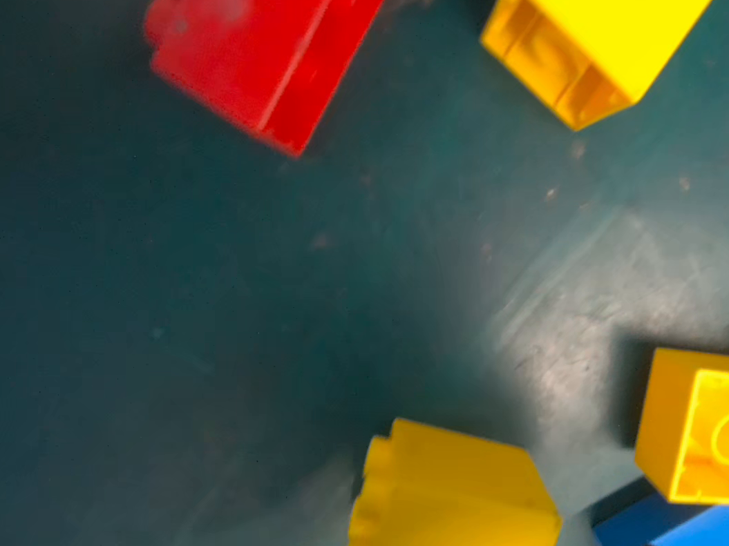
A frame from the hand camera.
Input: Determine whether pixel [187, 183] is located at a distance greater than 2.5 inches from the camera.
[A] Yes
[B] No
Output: A
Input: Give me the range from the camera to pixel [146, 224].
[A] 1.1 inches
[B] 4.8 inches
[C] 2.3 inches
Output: B
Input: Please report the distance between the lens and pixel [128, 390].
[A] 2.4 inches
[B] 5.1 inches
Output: B
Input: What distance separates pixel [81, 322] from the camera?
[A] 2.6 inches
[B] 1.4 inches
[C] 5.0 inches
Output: C
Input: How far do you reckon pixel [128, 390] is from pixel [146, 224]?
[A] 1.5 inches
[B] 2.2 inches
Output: A
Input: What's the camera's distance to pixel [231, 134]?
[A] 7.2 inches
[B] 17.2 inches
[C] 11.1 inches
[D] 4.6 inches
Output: D
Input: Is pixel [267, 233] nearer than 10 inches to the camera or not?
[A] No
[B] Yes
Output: B
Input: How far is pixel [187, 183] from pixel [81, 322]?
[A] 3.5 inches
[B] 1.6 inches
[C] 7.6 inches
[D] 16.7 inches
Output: B
